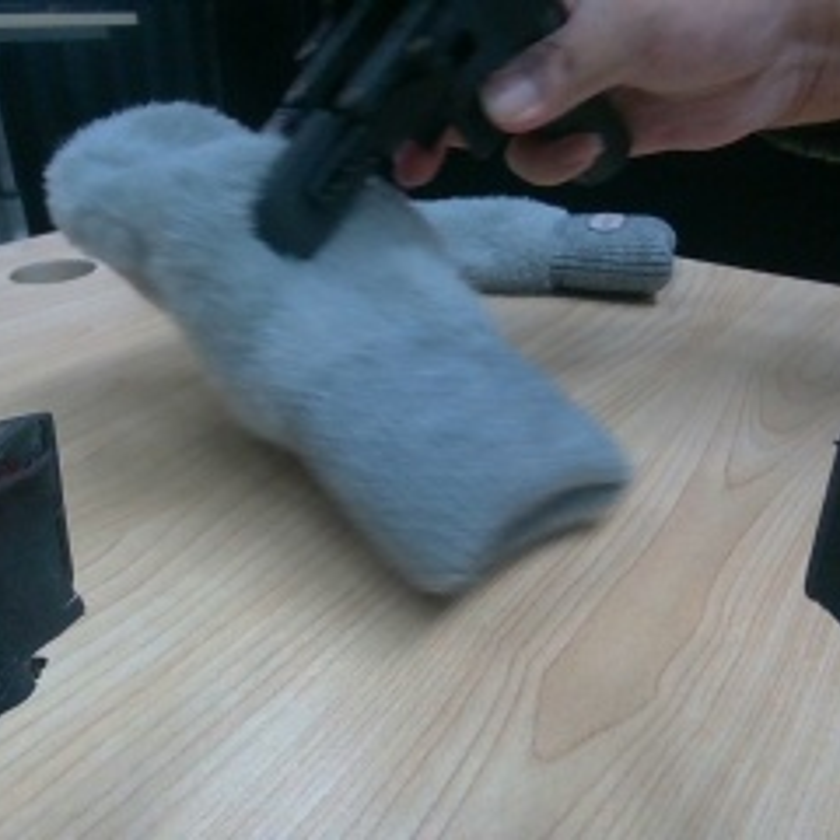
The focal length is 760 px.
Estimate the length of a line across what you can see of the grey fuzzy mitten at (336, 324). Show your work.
Physical size ≈ 18.4 cm
Edges: (134, 110), (540, 540)
Size in the image = sqrt((540 - 134)^2 + (540 - 110)^2) = 591 px
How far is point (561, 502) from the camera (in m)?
0.21
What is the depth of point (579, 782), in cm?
14.9
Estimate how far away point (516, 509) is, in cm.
19.3
